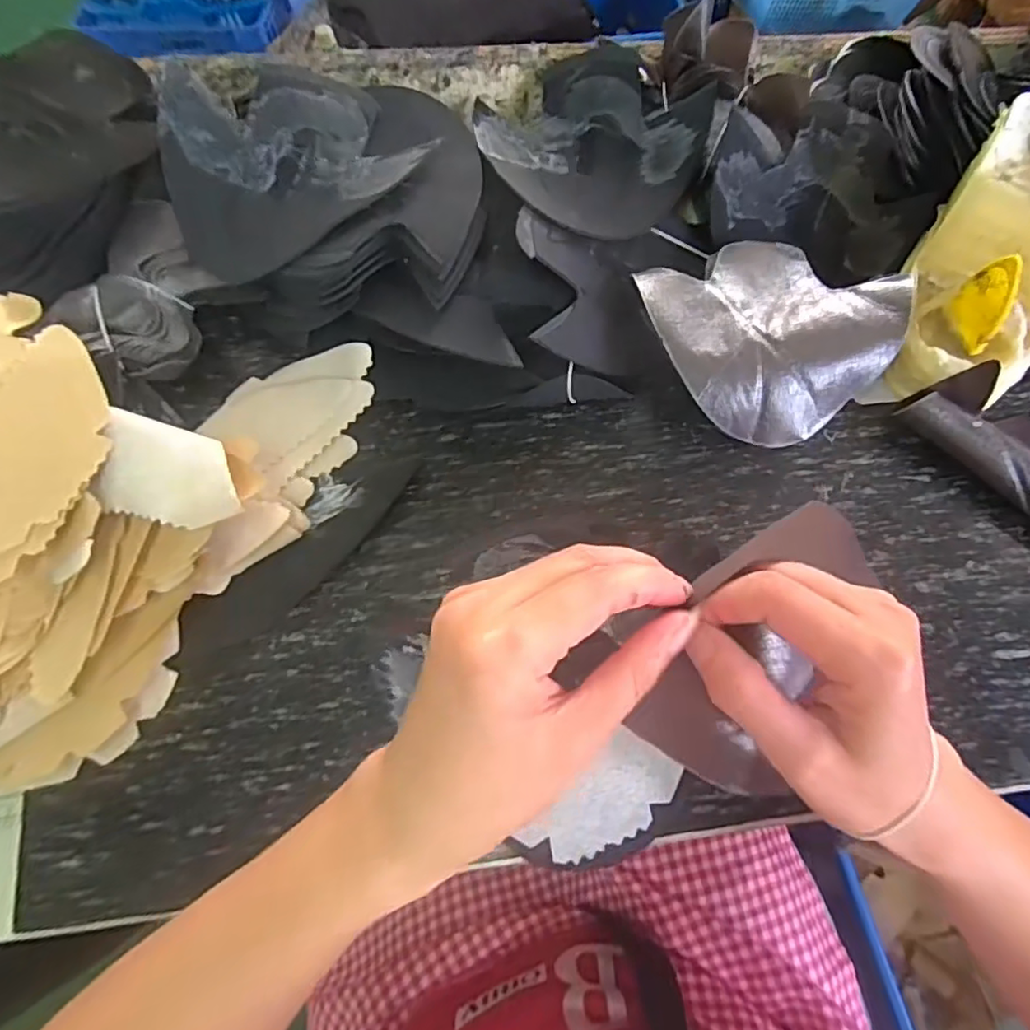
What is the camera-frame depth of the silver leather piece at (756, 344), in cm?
42.8
